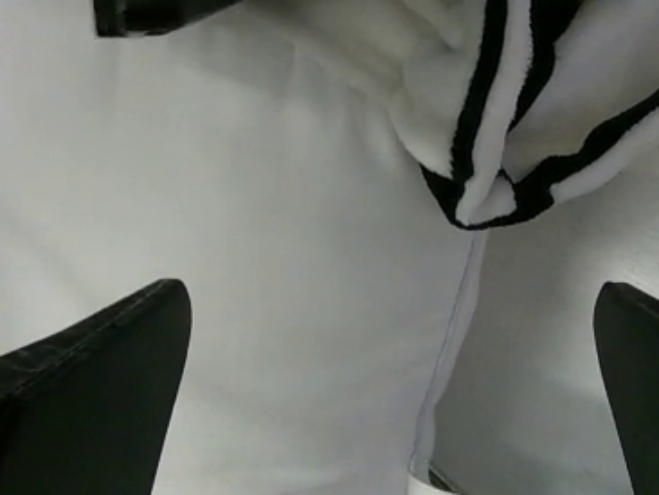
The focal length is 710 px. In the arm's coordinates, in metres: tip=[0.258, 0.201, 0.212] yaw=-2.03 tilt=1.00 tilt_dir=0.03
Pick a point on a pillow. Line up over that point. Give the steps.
Pillow: pixel (182, 216)
Going straight down, the gripper lands at: (652, 231)
Error right in the image: about -0.101 m
Error up in the image: about 0.011 m
Image right, in the arm's axes = (cos(yaw), sin(yaw)) = (cos(-2.03), sin(-2.03)) = (-0.443, -0.896)
Image up, in the arm's axes = (-sin(yaw), cos(yaw)) = (0.896, -0.443)
Move = error right * image right + error up * image up = -0.101 * (-0.443, -0.896) + 0.011 * (0.896, -0.443) = (0.055, 0.086) m
Goal = tip + move = (0.258, 0.201) + (0.055, 0.086) = (0.313, 0.287) m
Distance to move = sqrt(0.055^2 + 0.086^2) = 0.102 m
Lined up before moving (within 0.02 m)? 0.102 >= 0.02, so no
